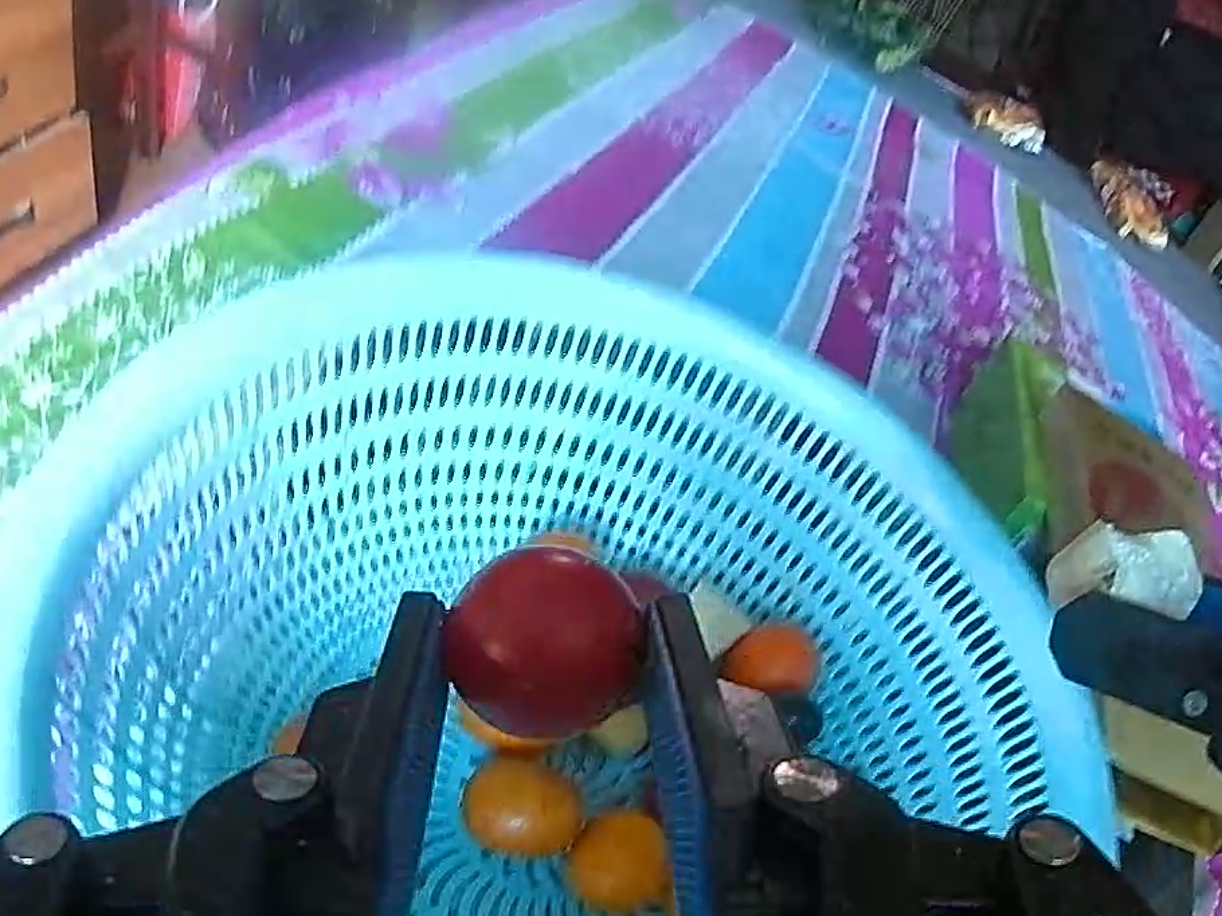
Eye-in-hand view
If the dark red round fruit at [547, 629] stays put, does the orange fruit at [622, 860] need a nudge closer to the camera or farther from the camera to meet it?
closer
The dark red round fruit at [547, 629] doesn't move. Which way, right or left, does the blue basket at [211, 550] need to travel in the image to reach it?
right
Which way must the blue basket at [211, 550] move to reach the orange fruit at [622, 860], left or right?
right
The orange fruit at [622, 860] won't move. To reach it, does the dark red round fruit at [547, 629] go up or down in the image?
down
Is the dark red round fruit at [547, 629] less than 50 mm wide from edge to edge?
yes
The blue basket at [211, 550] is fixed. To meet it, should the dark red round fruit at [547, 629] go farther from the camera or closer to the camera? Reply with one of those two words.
farther
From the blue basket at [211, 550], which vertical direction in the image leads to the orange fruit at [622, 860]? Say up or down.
down
